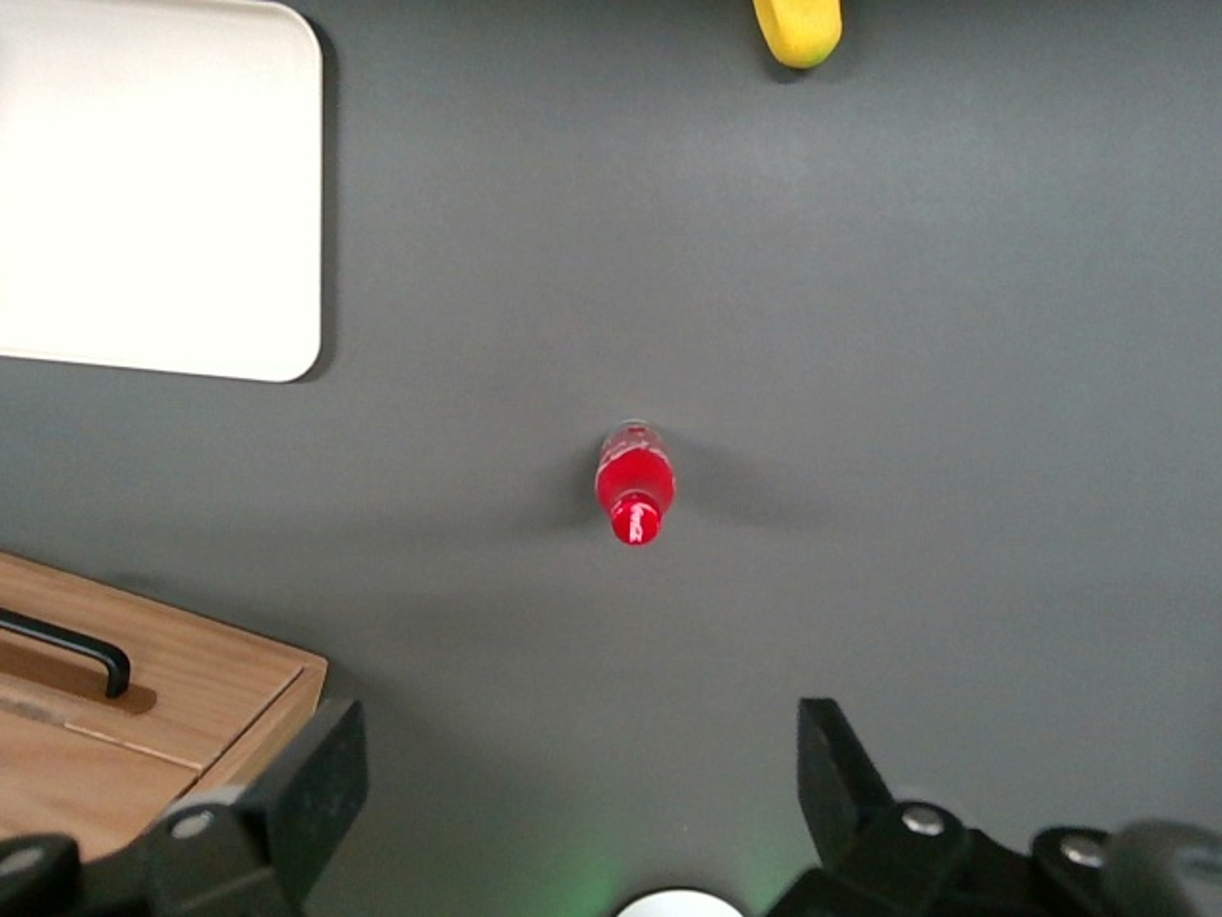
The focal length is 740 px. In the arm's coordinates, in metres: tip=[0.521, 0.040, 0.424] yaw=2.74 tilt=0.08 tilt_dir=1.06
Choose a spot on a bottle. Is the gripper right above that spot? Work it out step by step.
Bottle: pixel (634, 482)
Spot straight below the gripper: (614, 412)
Offset right in the image ~ 0.014 m
Offset up in the image ~ -0.020 m
Image right, in the arm's axes = (cos(yaw), sin(yaw)) = (cos(2.74), sin(2.74)) = (-0.920, 0.391)
Image up, in the arm's axes = (-sin(yaw), cos(yaw)) = (-0.391, -0.920)
Move = offset right * image right + offset up * image up = 0.014 * (-0.920, 0.391) + (-0.020) * (-0.391, -0.920) = (-0.005, 0.024) m
New position = tip + move = (0.521, 0.040) + (-0.005, 0.024) = (0.516, 0.064) m
Distance to move = sqrt((-0.005)**2 + 0.024**2) = 0.025 m
Lined up (within 0.02 m)? 0.025 >= 0.02, so no
